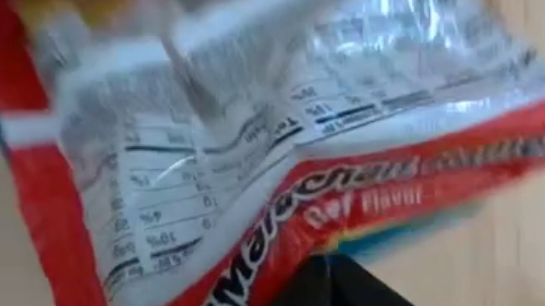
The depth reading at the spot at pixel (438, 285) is 21.4 cm.
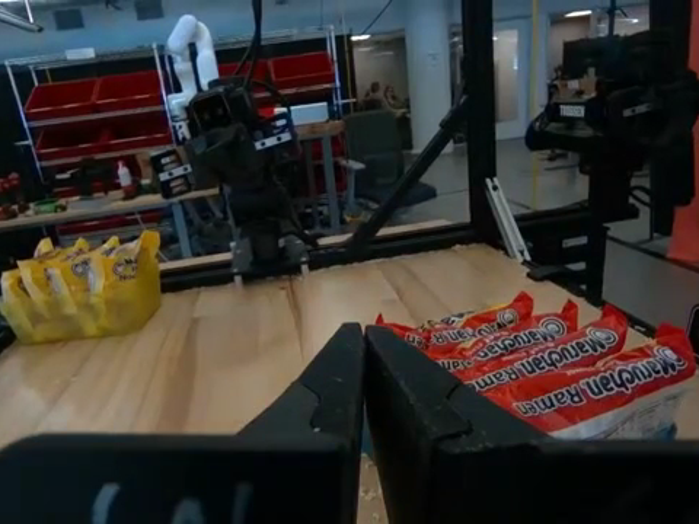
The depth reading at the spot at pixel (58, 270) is 59.5 cm.
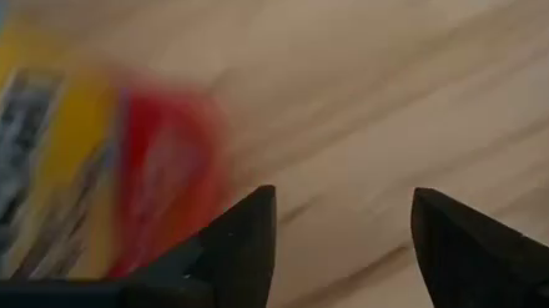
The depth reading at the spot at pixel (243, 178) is 21.2 cm.
